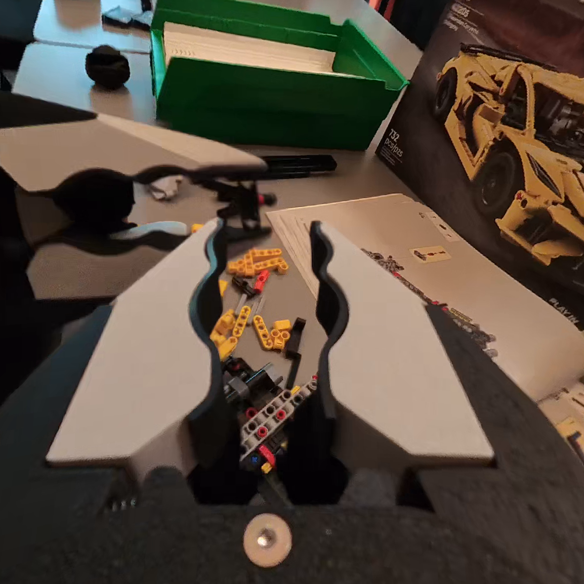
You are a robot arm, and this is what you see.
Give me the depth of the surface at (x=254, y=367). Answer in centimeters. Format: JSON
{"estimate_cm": 30.6}
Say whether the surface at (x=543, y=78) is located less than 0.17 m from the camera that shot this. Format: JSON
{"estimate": false}
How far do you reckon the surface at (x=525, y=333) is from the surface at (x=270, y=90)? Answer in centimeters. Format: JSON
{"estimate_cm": 35.4}
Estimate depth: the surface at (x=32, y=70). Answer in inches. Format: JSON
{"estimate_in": 18.9}
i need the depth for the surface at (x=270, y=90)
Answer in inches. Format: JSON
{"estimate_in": 16.9}
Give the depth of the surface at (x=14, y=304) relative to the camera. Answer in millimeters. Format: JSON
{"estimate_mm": 163}
